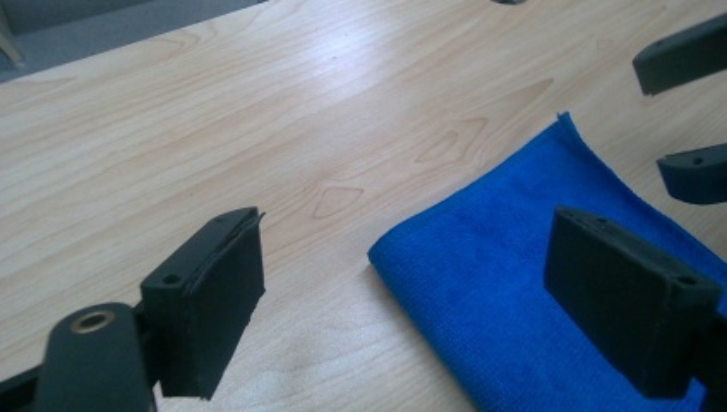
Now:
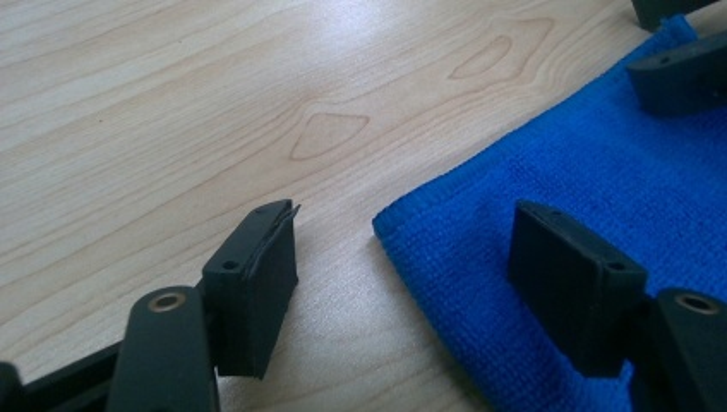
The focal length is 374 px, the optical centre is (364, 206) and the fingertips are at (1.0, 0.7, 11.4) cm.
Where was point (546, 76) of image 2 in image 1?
[480, 159]
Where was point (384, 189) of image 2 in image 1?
[374, 235]
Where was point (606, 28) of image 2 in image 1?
[521, 124]
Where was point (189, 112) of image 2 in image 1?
[247, 187]
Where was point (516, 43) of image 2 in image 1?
[461, 136]
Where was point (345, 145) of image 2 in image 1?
[348, 208]
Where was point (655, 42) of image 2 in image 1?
[554, 128]
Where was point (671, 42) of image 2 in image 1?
[562, 129]
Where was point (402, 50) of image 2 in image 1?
[384, 143]
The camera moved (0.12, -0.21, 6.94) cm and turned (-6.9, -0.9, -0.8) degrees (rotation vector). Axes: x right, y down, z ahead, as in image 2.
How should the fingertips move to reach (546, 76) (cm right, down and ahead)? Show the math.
Match in image 1: (480, 159)
Lens distortion: small
Without the rotation = (480, 159) rotated by (6.9, 0.9, 0.8) degrees = (490, 114)
Disparity in x = 490 - 546 = -56 px
Pixels from centre = 490 - 364 = 126 px
Depth = (focal length * move right - pixels from centre * move ahead) / disparity = (374 * 0.12 - 126 * 6.94) / (-56) = (44.88 - 874.44) / (-56) = -829.56 / (-56) = 14.8 cm
Right of the camera = (x - centre x) * depth / focal length = (546 - 364) * 14.8 / 374 = 7.2 cm
Down from the camera = (y - centre y) * depth / focal length = (76 - 206) * 14.8 / 374 = -5.1 cm
From the fingertips = (right, down, depth) - fingertips = (7.2, -5.1, 14.8) - (1.0, 0.7, 11.4) = (6.2, -5.8, 3.4) cm
If I closed now, would that point be between the fingertips? no
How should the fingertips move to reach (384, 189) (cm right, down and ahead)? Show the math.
Match in image 1: (374, 235)
Lens distortion: small
Without the rotation = (374, 235) rotated by (6.9, 0.9, 0.8) degrees = (380, 190)
Disparity in x = 380 - 384 = -4 px, too small to triangulate
Depth by eye ~ 12.0 cm
Right of the camera = (x - centre x) * depth / focal length = (384 - 364) * 12.0 / 374 = 0.6 cm
Down from the camera = (y - centre y) * depth / focal length = (189 - 206) * 12.0 / 374 = -0.5 cm
From the fingertips = (right, down, depth) - fingertips = (0.6, -0.5, 12.0) - (1.0, 0.7, 11.4) = (-0.4, -1.2, 0.6) cm
If I closed now, would that point be between the fingertips? maybe
